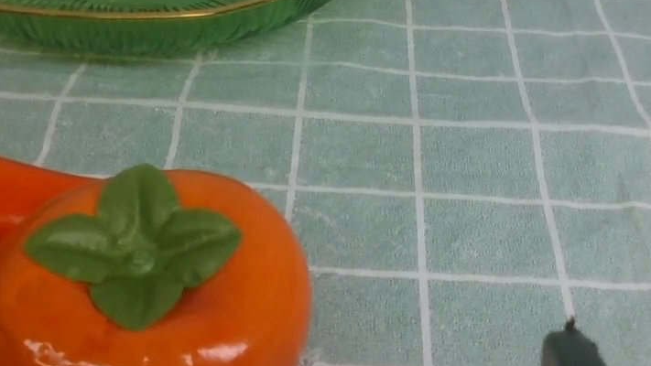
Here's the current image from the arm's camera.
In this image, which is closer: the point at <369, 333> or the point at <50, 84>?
point at <369, 333>

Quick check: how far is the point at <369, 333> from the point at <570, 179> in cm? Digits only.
11.0

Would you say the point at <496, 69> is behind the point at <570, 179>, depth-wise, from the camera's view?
yes

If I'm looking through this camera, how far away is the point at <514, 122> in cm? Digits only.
34.7

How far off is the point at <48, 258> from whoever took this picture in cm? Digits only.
20.3

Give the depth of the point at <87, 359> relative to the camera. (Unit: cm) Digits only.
19.1

